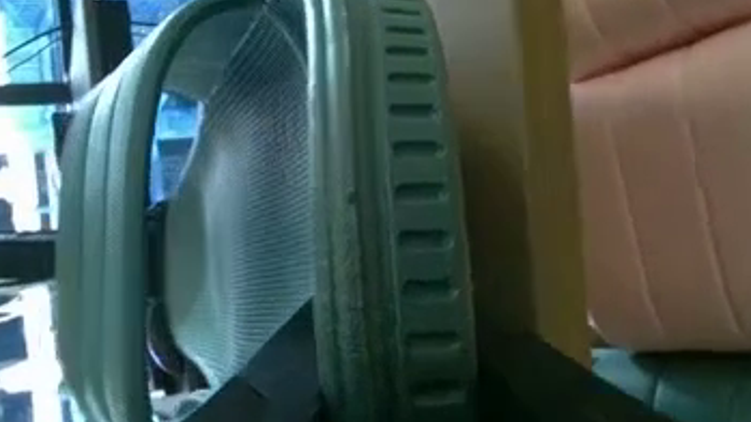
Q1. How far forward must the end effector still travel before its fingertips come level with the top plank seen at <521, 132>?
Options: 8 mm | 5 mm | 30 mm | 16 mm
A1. 30 mm

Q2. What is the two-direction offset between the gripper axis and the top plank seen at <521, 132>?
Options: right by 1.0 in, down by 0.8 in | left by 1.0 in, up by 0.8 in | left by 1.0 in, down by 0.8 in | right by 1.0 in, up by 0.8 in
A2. right by 1.0 in, up by 0.8 in

